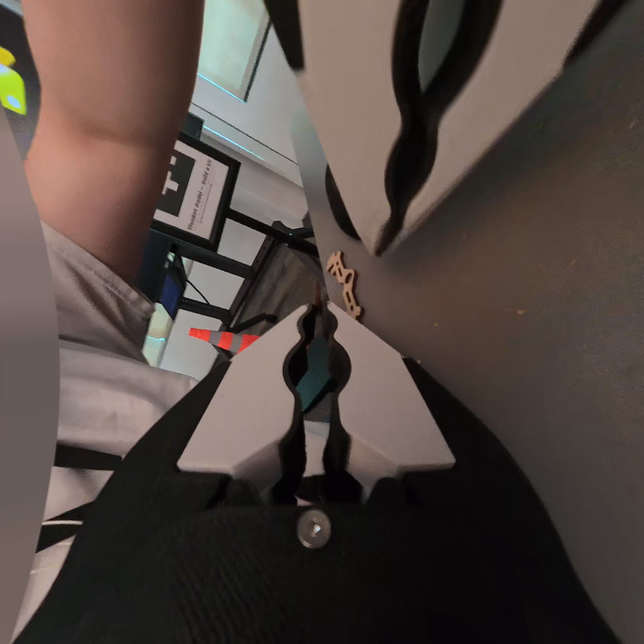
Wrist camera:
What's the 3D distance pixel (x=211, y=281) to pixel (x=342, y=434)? Roughly 115.4 in.
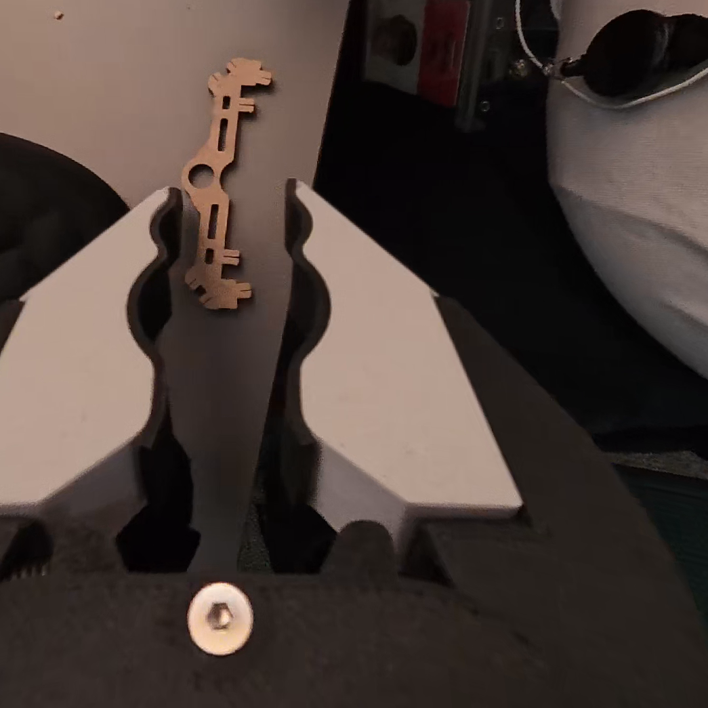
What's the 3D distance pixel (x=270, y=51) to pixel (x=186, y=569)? Roughly 5.8 in.
